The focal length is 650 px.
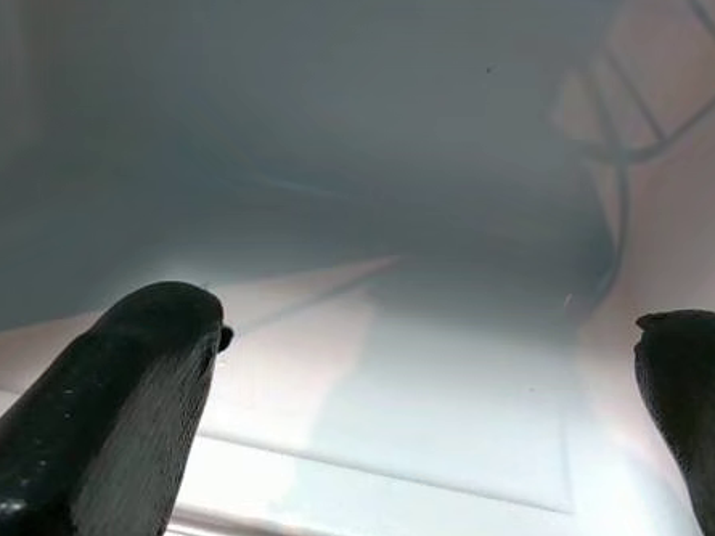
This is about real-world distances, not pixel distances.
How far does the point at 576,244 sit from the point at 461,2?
137 millimetres

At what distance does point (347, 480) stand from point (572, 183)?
194 millimetres

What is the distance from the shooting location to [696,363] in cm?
8.3

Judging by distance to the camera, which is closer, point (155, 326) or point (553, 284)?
point (155, 326)

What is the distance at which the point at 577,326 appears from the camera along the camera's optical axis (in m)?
0.31

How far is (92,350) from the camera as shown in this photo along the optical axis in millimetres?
74

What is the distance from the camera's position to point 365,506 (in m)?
0.22

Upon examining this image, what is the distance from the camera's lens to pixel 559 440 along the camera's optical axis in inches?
10.00

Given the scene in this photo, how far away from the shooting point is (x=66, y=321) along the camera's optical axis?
273 millimetres

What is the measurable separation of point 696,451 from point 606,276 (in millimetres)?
260

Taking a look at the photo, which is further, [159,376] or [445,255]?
[445,255]

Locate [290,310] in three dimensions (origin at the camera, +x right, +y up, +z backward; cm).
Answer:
(-3.1, -1.9, -29.8)

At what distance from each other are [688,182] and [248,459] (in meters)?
0.21

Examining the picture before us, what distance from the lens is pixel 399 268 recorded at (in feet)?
1.10

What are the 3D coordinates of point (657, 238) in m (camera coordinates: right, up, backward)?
(0.137, 0.014, -0.292)

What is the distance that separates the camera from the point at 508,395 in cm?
27.2

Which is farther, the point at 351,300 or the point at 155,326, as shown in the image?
the point at 351,300

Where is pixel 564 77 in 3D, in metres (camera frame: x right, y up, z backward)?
(0.099, 0.092, -0.308)

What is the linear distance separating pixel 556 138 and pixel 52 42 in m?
0.26

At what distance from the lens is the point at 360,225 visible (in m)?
0.36

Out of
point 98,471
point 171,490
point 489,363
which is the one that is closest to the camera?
point 98,471

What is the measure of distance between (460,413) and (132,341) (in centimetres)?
20.2

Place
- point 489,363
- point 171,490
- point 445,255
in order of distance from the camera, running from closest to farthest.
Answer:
point 171,490 → point 489,363 → point 445,255
